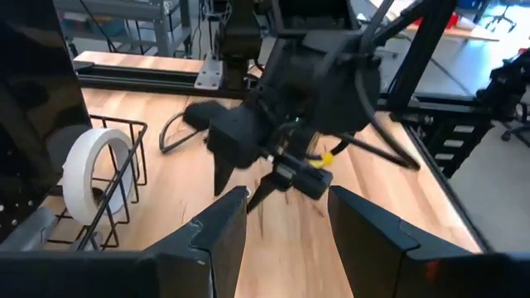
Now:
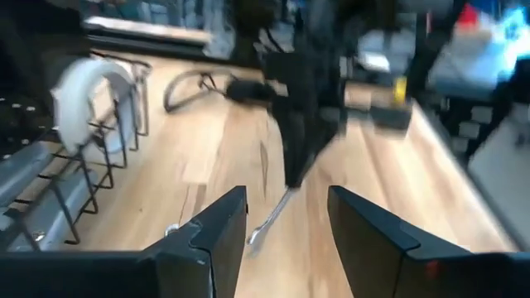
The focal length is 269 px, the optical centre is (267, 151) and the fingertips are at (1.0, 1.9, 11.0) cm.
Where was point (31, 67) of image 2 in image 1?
[41, 153]
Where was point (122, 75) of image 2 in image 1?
[122, 139]
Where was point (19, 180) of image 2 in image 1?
[31, 249]
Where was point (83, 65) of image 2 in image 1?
[85, 138]
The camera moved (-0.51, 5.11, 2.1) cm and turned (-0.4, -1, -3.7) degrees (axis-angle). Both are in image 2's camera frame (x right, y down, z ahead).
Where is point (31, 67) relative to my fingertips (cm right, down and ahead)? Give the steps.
In image 1: (41, 153)
Lens distortion: small
With the camera's turn undone = (41, 153) rotated by (0.4, 1, 3.7) degrees = (49, 137)
Disparity in y = 137 - 67 = 70 px
Pixels from centre = 137 - 151 = -14 px
Depth = (focal length · move down - pixels from centre · move ahead) / disparity = (269 · 5.11 - (-14) · 2.1) / 70 = (1374.59 - (-29.4)) / 70 = 1403.99 / 70 = 20.1 cm
Right of the camera ≈ -17.9 cm
Down from the camera ≈ -6.4 cm
From the fingertips = (right, down, depth) - fingertips = (-17.9, -6.4, 20.1) - (1.0, 1.9, 11.0) = (-18.9, -8.3, 9.1) cm
Between the fingers? no
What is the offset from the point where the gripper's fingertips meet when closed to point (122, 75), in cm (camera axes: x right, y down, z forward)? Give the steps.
In image 1: (122, 139)
Lens distortion: small
With the camera's turn undone = (122, 139) rotated by (0.4, 1, 3.7) degrees = (129, 128)
Disparity in y = 128 - 75 = 53 px
Pixels from centre = 128 - 151 = -23 px
Depth = (focal length · move down - pixels from centre · move ahead) / disparity = (269 · 5.11 - (-23) · 2.1) / 53 = (1374.59 - (-48.3)) / 53 = 1422.89 / 53 = 26.8 cm
Right of the camera = (x - centre x) · depth / focal length = (122 - 267) · 26.8 / 269 = -14.4 cm
Down from the camera = (y - centre y) · depth / focal length = (75 - 151) · 26.8 / 269 = -7.6 cm
From the fingertips = (right, down, depth) - fingertips = (-14.4, -7.6, 26.8) - (1.0, 1.9, 11.0) = (-15.4, -9.5, 15.8) cm
Between the fingers? no
